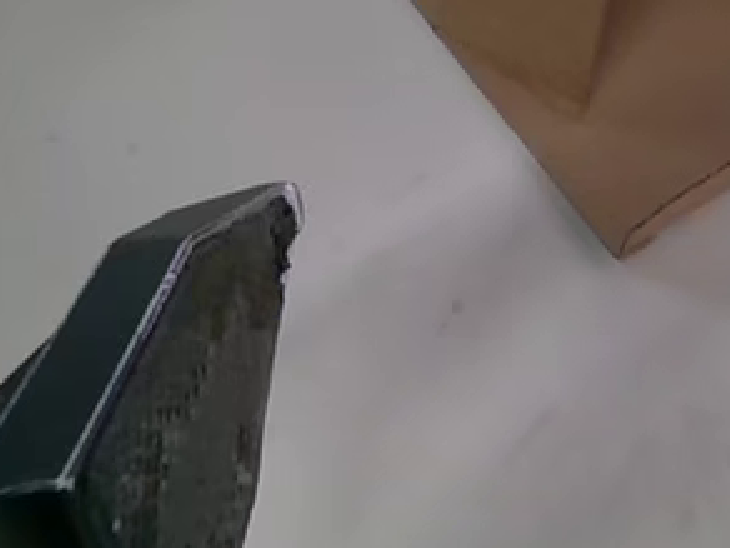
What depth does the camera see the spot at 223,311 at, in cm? 8.4
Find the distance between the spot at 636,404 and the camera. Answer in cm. 15.6
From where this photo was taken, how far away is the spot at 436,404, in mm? 161
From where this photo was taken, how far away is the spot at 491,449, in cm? 15.6
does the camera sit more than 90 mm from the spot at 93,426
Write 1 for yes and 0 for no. 0
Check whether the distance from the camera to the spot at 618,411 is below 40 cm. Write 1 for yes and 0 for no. 1
